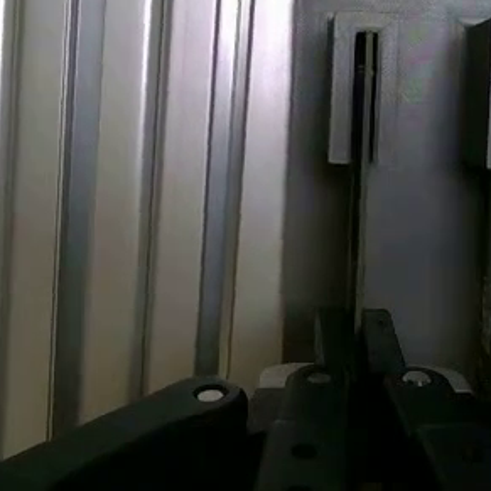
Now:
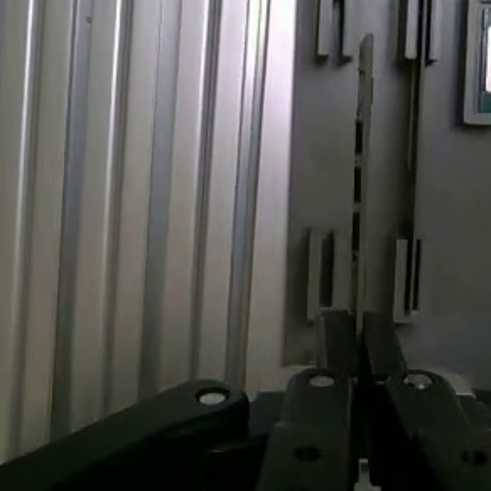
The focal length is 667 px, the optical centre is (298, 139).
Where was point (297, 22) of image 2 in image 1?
[295, 85]
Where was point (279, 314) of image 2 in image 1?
out of view
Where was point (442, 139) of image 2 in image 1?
out of view
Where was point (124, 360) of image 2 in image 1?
out of view
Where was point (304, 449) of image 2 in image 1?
on the gripper
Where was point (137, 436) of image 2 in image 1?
on the gripper
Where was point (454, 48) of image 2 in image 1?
out of view
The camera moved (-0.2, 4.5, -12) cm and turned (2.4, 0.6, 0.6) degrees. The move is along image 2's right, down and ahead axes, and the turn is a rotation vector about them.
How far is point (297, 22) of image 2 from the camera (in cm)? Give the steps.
Same point in image 1: (295, 85)
Lens distortion: small
With the camera's turn undone = (295, 85) rotated by (-2.4, -0.6, -0.6) degrees = (288, 113)
Shift in y = 113 − 22 = 91 px
Pixels from centre = 113 − 139 = -26 px
Depth = (focal length × move down − pixels from centre × move ahead) ÷ shift = (667 × 4.5 − (-26) × (-12)) ÷ 91 = (3001.5 − 312) ÷ 91 = 2689.5 ÷ 91 = 29.6 cm
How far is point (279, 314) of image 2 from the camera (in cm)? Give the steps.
Same point in image 1: out of view, so can't triangulate
Depth by eye ≈ 29.9 cm
